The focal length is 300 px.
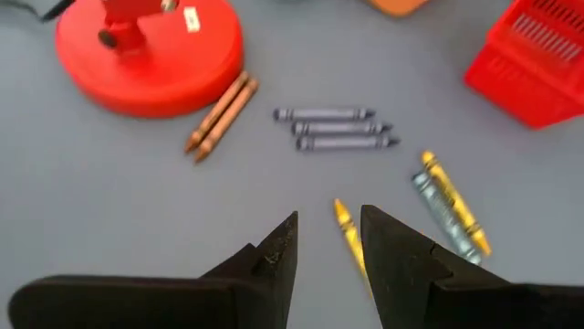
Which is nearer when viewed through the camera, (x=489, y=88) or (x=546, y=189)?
(x=546, y=189)

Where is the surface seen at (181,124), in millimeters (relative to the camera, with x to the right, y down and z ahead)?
(-92, -34, 238)

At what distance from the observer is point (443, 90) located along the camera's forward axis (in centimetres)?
29.9

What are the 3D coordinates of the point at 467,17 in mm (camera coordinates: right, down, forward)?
(210, -181, 354)

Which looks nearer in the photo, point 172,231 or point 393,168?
point 172,231

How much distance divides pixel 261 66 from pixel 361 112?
4.04 inches

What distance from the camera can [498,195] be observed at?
10.10 inches

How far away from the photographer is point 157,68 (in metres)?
0.227

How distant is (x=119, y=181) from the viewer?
0.212 meters

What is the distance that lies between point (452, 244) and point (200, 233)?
191 millimetres

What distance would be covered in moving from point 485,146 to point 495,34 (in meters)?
0.101

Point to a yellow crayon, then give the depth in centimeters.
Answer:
(344, 227), 22.1 centimeters

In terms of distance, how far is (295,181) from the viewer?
0.763ft

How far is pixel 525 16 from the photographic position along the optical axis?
0.344 metres

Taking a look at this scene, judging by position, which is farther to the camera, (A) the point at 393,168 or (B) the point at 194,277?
(A) the point at 393,168

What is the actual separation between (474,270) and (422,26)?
346 mm

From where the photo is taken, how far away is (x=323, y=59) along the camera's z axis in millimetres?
291

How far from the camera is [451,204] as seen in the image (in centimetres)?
24.4
